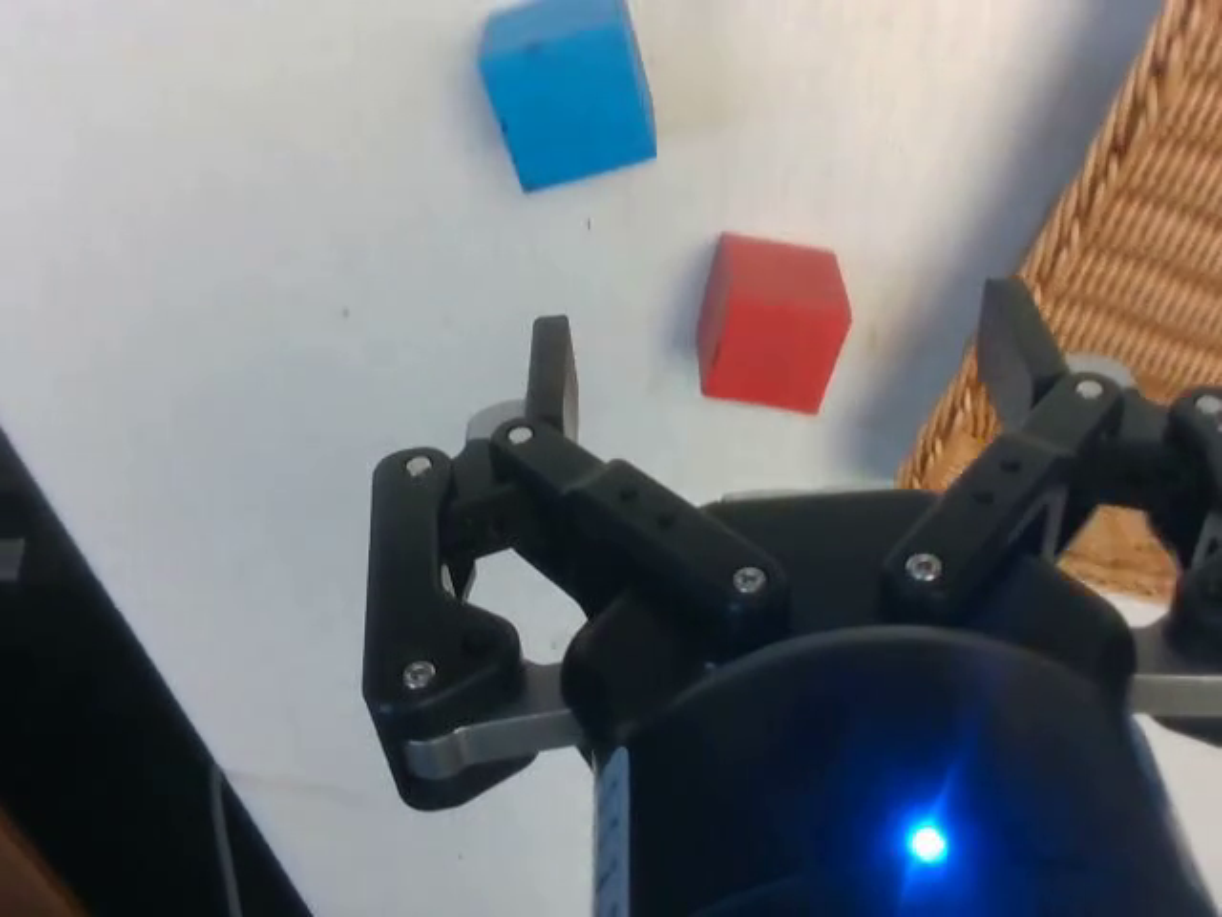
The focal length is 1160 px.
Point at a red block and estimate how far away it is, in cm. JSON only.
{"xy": [774, 316], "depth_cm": 44.4}
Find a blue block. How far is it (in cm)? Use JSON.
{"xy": [562, 71], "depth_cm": 38.7}
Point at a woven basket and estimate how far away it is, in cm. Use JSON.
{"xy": [1121, 268], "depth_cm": 47.0}
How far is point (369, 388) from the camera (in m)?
0.529
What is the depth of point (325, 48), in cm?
43.4
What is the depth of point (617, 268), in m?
0.488
